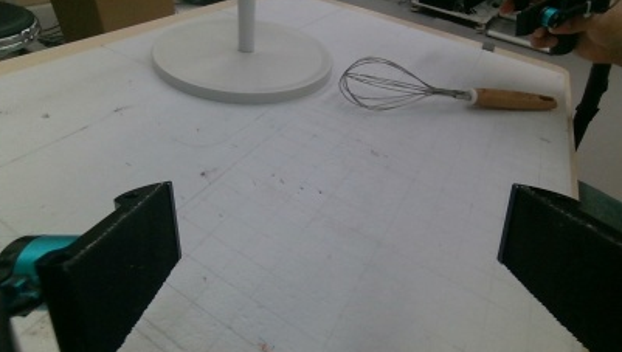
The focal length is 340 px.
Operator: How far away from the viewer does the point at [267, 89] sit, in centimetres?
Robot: 33.8cm
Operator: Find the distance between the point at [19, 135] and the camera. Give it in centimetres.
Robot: 25.7cm
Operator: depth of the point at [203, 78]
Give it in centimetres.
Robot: 34.0cm
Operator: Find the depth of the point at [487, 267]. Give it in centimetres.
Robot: 22.3cm
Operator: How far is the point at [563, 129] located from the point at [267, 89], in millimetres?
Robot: 332mm
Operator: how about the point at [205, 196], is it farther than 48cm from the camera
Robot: nope
